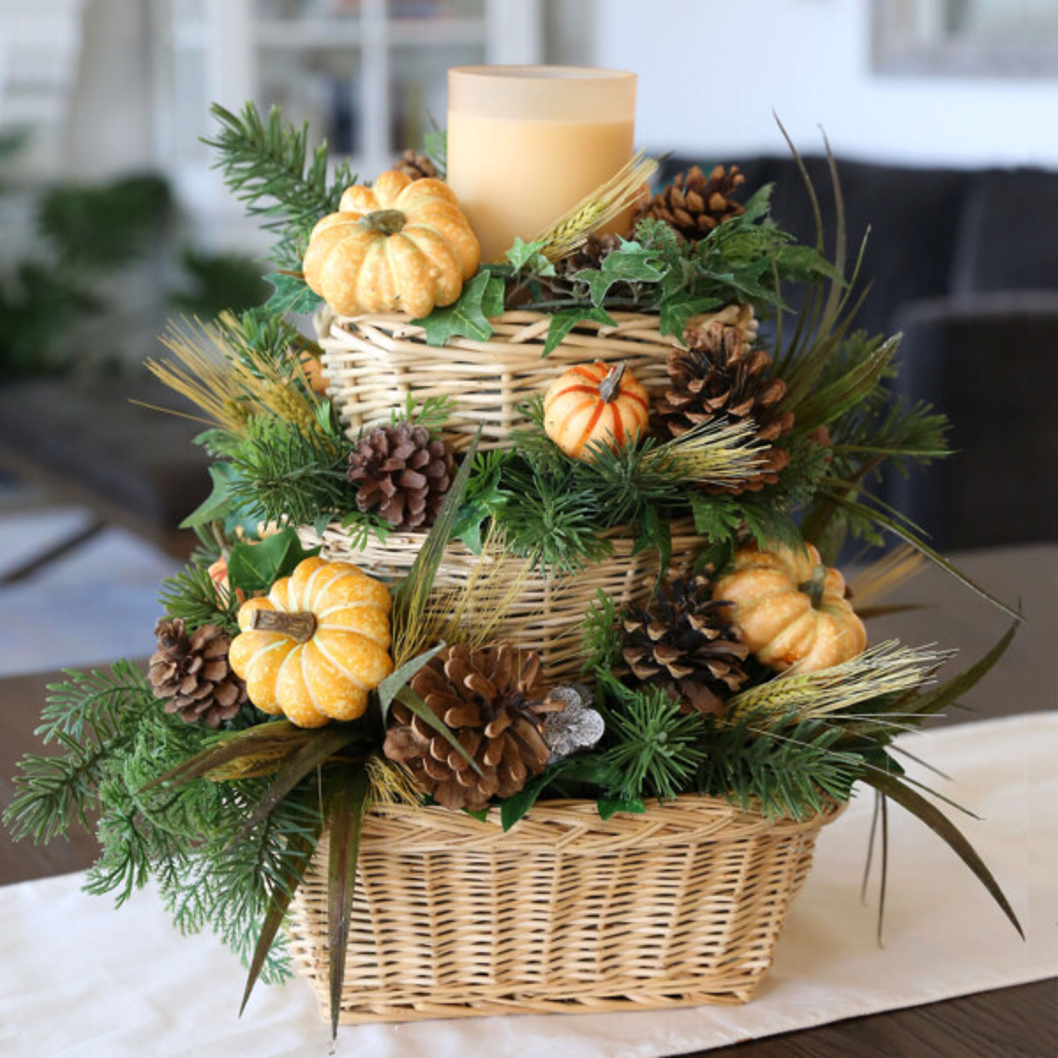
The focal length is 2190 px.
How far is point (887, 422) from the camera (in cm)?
113.8
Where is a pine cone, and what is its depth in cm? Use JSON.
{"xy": [478, 725], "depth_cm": 94.5}
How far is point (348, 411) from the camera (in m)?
1.034
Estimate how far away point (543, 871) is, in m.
0.988
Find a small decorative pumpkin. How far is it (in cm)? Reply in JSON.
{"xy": [392, 249], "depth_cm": 98.8}
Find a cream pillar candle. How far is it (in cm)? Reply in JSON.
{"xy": [533, 143], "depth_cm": 103.1}
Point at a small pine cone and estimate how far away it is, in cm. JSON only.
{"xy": [727, 395], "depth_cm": 97.6}
